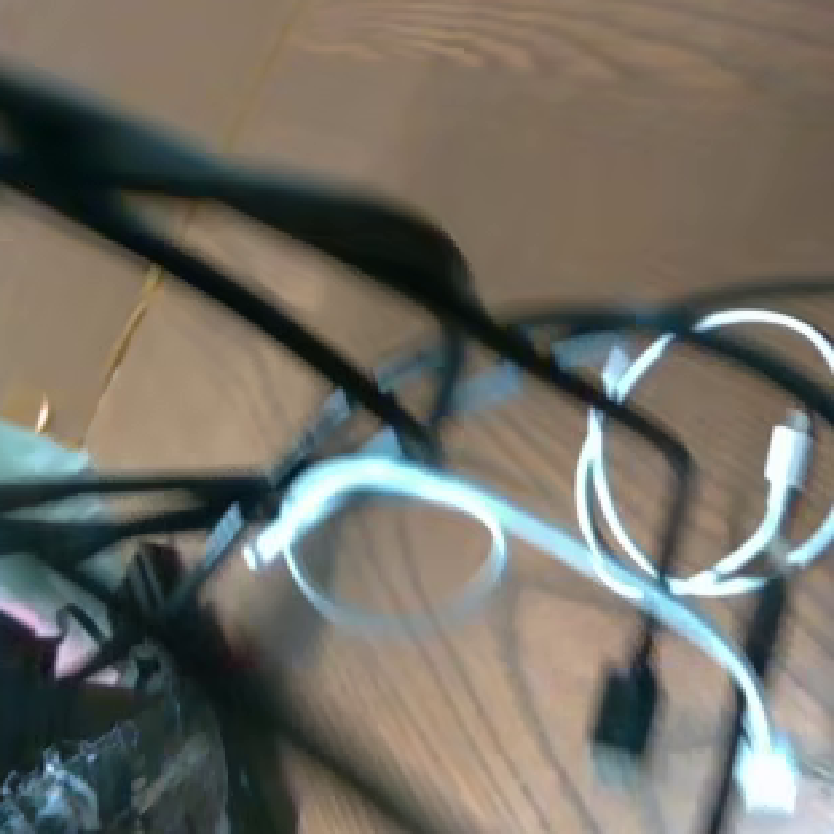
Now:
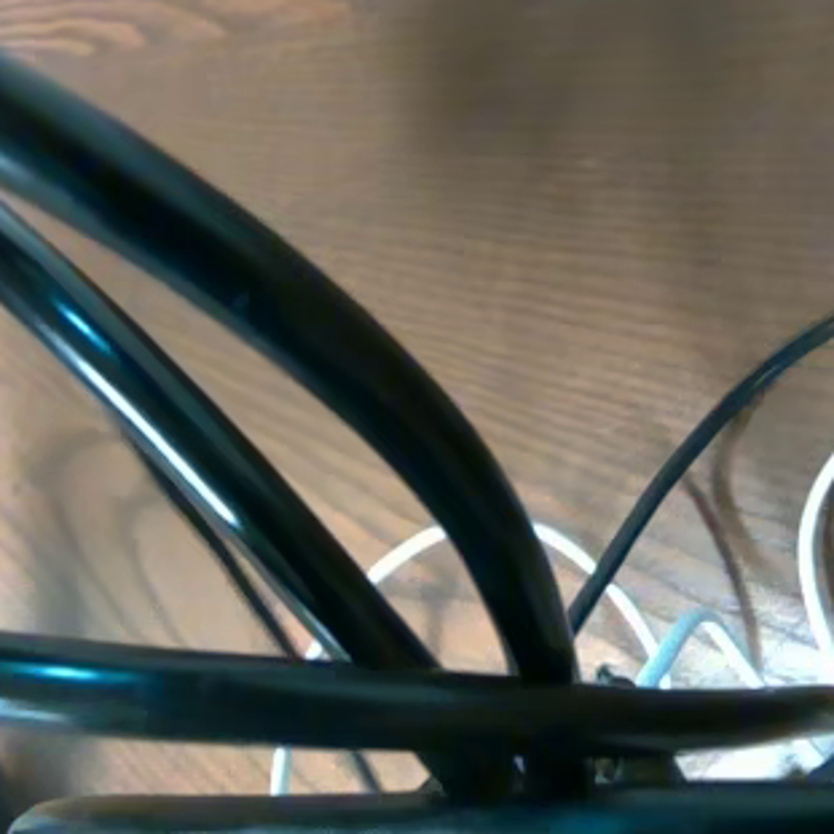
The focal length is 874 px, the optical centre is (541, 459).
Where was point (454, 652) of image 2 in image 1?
[684, 691]
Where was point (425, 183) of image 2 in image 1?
[775, 259]
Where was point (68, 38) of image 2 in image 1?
[465, 49]
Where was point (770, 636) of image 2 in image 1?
out of view
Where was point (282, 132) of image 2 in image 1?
[646, 178]
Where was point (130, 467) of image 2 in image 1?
hidden
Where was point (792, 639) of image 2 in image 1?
out of view
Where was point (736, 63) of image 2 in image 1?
out of view
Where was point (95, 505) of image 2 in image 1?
hidden
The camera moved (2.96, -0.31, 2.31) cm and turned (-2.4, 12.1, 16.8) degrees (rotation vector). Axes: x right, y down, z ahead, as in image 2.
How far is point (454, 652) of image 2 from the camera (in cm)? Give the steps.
In image 1: (684, 691)
Lens distortion: small
Corrected for the turn = (684, 691) rotated by (2.4, -12.1, -16.8) degrees = (554, 625)
Parallax in x = 554 − 454 = 100 px
Pixels from centre = 554 − 541 = 13 px
Depth = (focal length × move right − pixels from centre × move ahead) ÷ parallax = (874 × 2.96 − 13 × 2.31) ÷ 100 = (2587.04 − 30.03) ÷ 100 = 2557.01 ÷ 100 = 25.6 cm
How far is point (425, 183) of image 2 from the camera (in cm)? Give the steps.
In image 1: (775, 259)
Lens distortion: small
Corrected for the turn = (775, 259) rotated by (2.4, -12.1, -16.8) degrees = (518, 194)
Parallax in x = 518 − 425 = 93 px
Pixels from centre = 518 − 541 = -23 px
Depth = (focal length × move right − pixels from centre × move ahead) ÷ parallax = (874 × 2.96 − (-23) × 2.31) ÷ 93 = (2587.04 − (-53.13)) ÷ 93 = 2640.17 ÷ 93 = 28.4 cm
